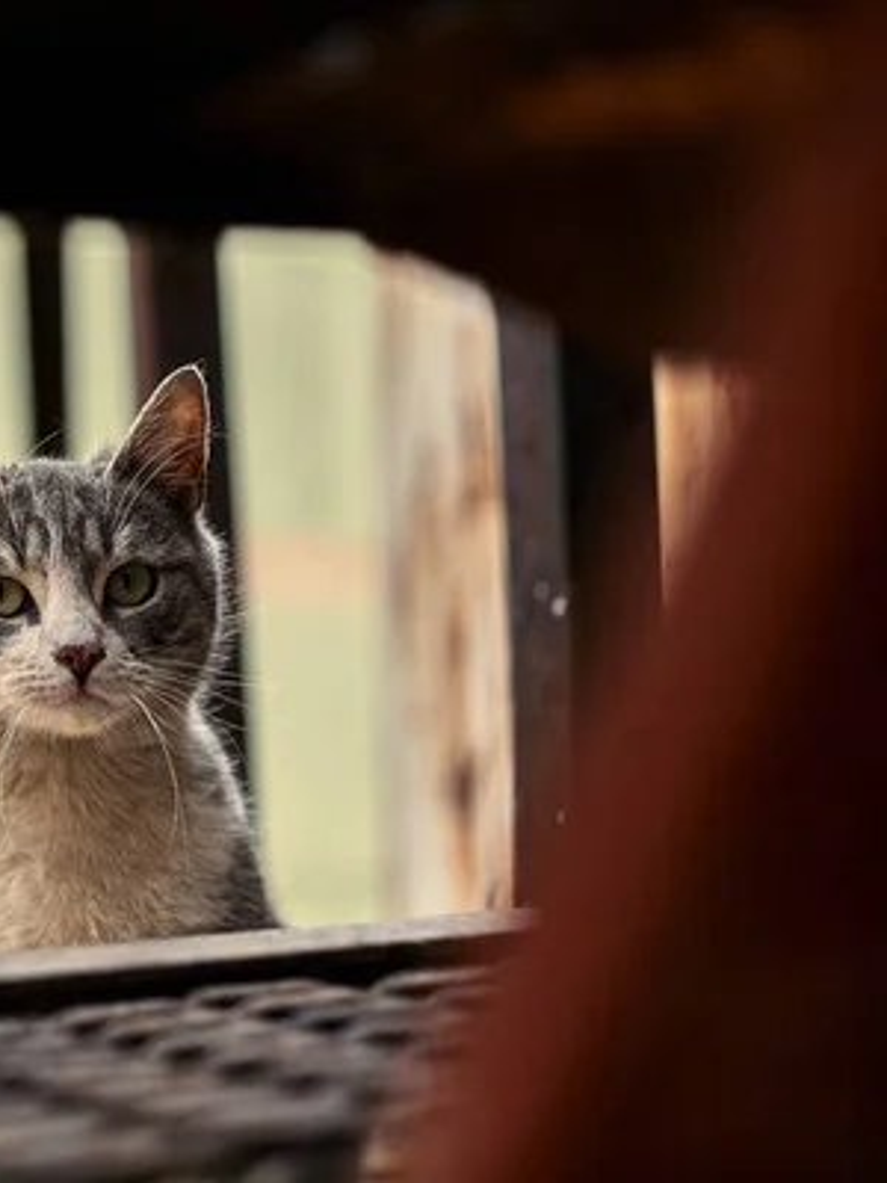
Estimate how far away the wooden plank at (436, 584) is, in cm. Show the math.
Edge pixels: (444, 275), (449, 912)
Real size ~ 23.5 cm
Size in the image = sqrt((449 - 444)**2 + (912 - 275)**2) = 637 px
Focal length ~ 4840 px
Depth = focal length * real size / size in the image = 4840 * 23.5 / 637 = 178.6 cm
